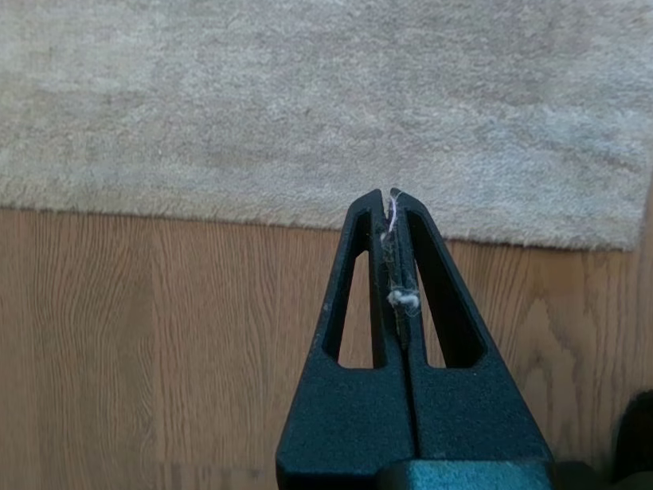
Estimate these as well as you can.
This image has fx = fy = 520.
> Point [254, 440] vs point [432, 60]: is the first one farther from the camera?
yes
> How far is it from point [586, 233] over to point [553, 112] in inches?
4.7 in
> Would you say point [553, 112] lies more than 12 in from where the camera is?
yes
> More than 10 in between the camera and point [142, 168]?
yes
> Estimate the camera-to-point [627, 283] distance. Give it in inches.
20.3 in
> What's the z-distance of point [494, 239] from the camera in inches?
19.2 in
